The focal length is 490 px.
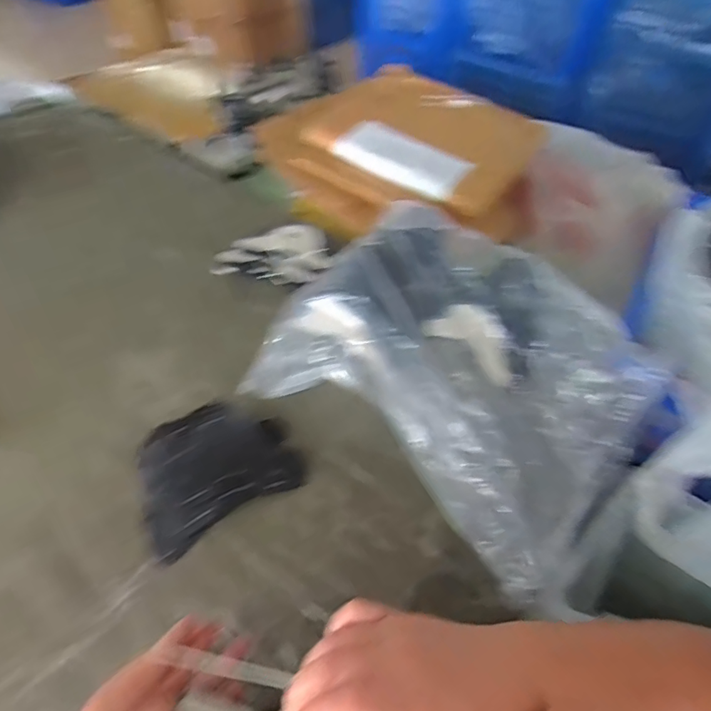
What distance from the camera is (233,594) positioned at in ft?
1.462

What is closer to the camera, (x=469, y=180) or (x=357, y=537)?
(x=357, y=537)

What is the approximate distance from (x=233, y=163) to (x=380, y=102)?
0.927ft

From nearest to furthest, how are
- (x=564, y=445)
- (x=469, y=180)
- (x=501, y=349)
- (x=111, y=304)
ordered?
1. (x=564, y=445)
2. (x=501, y=349)
3. (x=111, y=304)
4. (x=469, y=180)

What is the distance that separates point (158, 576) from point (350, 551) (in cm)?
17.8

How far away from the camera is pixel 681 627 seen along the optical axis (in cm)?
34.7

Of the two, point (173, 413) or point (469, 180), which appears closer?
point (173, 413)

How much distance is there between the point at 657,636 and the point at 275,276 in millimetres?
572

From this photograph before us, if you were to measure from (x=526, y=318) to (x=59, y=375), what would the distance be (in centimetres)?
53.6

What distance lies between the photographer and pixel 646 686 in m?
0.317

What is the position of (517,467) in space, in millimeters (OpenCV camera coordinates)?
(163, 112, 492)

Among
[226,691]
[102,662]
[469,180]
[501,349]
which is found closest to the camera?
[226,691]

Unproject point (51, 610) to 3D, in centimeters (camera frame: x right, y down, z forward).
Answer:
(-27.0, 22.7, 43.7)

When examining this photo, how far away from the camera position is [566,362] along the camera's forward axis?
50.9cm

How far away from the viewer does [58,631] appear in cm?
42.5

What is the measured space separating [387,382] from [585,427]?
203 mm

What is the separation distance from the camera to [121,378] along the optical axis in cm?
58.2

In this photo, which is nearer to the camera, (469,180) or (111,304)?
(111,304)

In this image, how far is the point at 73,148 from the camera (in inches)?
32.95

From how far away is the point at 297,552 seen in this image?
18.57 inches

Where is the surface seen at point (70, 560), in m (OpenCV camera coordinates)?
(-0.269, 0.194, 0.465)

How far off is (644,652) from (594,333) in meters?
0.289

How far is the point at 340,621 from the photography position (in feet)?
1.060
